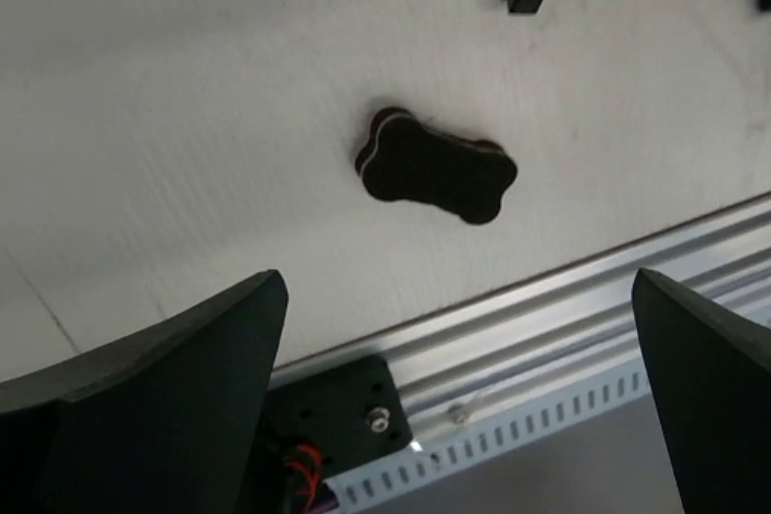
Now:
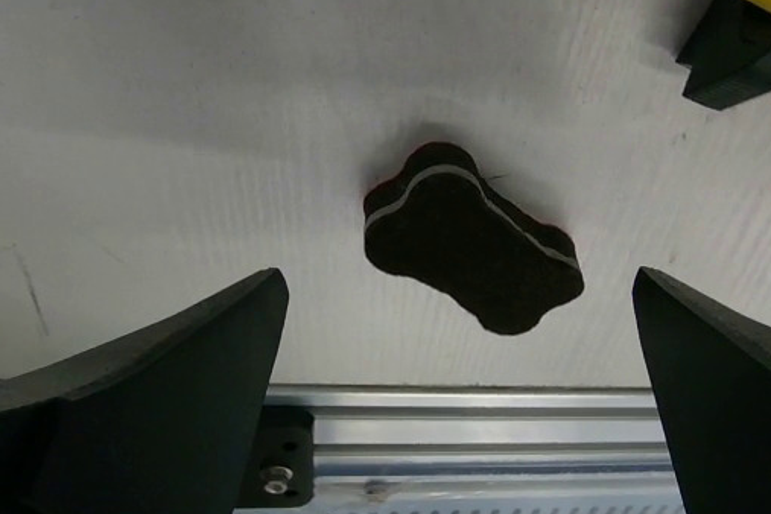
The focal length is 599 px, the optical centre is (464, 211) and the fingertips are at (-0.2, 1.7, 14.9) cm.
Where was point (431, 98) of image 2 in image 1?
[368, 81]
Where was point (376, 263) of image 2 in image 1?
[378, 196]
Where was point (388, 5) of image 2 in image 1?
[321, 33]
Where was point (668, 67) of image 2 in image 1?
[499, 6]
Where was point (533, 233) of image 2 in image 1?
[467, 143]
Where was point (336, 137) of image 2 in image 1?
[321, 129]
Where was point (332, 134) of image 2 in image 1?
[317, 128]
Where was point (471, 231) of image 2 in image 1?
[425, 151]
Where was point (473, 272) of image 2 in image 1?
[439, 179]
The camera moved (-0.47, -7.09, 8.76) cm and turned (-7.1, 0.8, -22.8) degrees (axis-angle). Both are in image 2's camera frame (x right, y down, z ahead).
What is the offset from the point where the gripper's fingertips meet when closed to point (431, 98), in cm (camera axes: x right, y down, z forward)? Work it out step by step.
In image 1: (368, 81)
Lens distortion: small
Without the rotation = (368, 81) rotated by (7.1, -0.8, 22.8) degrees = (431, -28)
Disparity in y = -28 - 98 = -126 px
Pixels from centre = -28 - 211 = -239 px
Depth = (focal length * move down - pixels from centre * move ahead) / disparity = (599 * (-7.09) - (-239) * 8.76) / (-126) = (-4246.91 - (-2093.64)) / (-126) = -2153.27 / (-126) = 17.1 cm
Right of the camera = (x - centre x) * depth / focal length = (431 - 464) * 17.1 / 599 = -0.9 cm
Down from the camera = (y - centre y) * depth / focal length = (98 - 211) * 17.1 / 599 = -3.2 cm
From the fingertips = (right, down, depth) - fingertips = (-0.9, -3.2, 17.1) - (-0.2, 1.7, 14.9) = (-0.7, -4.9, 2.2) cm
Would closing now pinch that exact spot? no
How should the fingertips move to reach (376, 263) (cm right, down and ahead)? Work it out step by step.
In image 1: (378, 196)
Lens distortion: small
Without the rotation = (378, 196) rotated by (7.1, -0.8, 22.8) degrees = (396, 88)
Disparity in y = 88 - 263 = -175 px
Pixels from centre = 88 - 211 = -123 px
Depth = (focal length * move down - pixels from centre * move ahead) / disparity = (599 * (-7.09) - (-123) * 8.76) / (-175) = (-4246.91 - (-1077.48)) / (-175) = -3169.43 / (-175) = 18.1 cm
Right of the camera = (x - centre x) * depth / focal length = (376 - 464) * 18.1 / 599 = -2.7 cm
Down from the camera = (y - centre y) * depth / focal length = (263 - 211) * 18.1 / 599 = 1.6 cm
From the fingertips = (right, down, depth) - fingertips = (-2.7, 1.6, 18.1) - (-0.2, 1.7, 14.9) = (-2.5, -0.1, 3.2) cm
Would closing now pinch that exact spot? no
